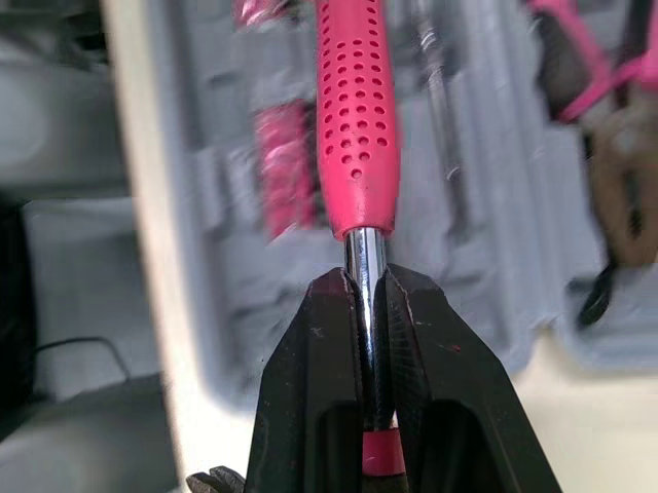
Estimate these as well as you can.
Please tell me the depth of the point at (560, 389) as seen from the camera. In centimeters, please. Digits only.
15.0

How far off is the point at (364, 274) from the point at (323, 338) (centimeters)? Digits only.
2.9

Say how far the point at (600, 311) is from the point at (464, 75). In centimeters, please. Digits only.
9.4

The point at (57, 475) is less than 17 cm from camera, true? (Y/N)
N.

Give an estimate of the distance between the point at (560, 389) and the point at (57, 475). In centimeters, please. Digits only.
30.1

